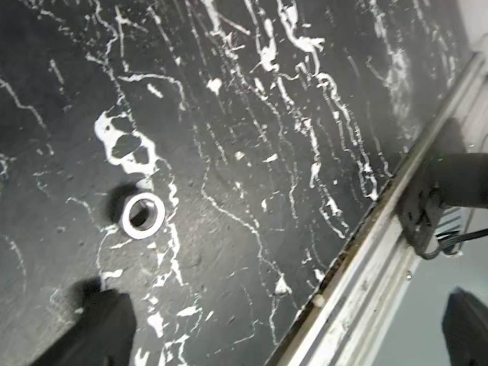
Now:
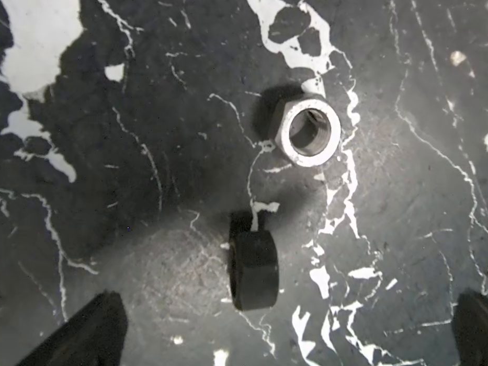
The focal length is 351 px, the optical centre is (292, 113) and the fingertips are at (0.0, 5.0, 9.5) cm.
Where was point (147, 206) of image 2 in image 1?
[13, 290]
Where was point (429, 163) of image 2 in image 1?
[227, 225]
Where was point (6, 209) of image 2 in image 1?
out of view
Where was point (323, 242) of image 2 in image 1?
[157, 293]
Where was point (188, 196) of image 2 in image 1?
[48, 276]
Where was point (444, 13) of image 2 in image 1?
[228, 130]
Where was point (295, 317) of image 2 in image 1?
[137, 358]
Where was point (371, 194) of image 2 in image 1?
[190, 252]
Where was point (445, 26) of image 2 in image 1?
[230, 137]
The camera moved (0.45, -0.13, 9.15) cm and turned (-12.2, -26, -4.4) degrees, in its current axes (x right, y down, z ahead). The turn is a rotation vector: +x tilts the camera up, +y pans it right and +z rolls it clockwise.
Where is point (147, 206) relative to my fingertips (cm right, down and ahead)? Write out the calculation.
Match in image 1: (13, 290)
Lens distortion: small
With the camera's turn undone = (13, 290) rotated by (12.2, 26, 4.4) degrees = (217, 168)
Parallax in x = 217 - 147 = 70 px
Pixels from centre = 217 - 292 = -75 px
Depth = (focal length * move right - pixels from centre * move ahead) / parallax = (351 * 0.45 - (-75) * 9.15) / 70 = (157.95 - (-686.25)) / 70 = 844.2 / 70 = 12.1 cm
Right of the camera ≈ -5.0 cm
Down from the camera ≈ 3.0 cm
From the fingertips = (right, down, depth) - fingertips = (-5.0, 3.0, 12.1) - (0.0, 5.0, 9.5) = (-5.0, -2.0, 2.6) cm
Would the fingertips close on that exact spot? no
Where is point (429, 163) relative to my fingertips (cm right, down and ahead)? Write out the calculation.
Match in image 1: (227, 225)
Lens distortion: small
With the camera's turn undone = (227, 225) rotated by (12.2, 26, 4.4) degrees = (384, 148)
Parallax in x = 384 - 429 = -45 px
Pixels from centre = 384 - 292 = 92 px
Depth = (focal length * move right - pixels from centre * move ahead) / parallax = (351 * 0.45 - 92 * 9.15) / (-45) = (157.95 - 841.8) / (-45) = -683.85 / (-45) = 15.2 cm
Right of the camera ≈ 5.9 cm
Down from the camera ≈ 2.0 cm
From the fingertips = (right, down, depth) - fingertips = (5.9, 2.0, 15.2) - (0.0, 5.0, 9.5) = (5.9, -3.0, 5.7) cm
Would the fingertips close on that exact spot? no
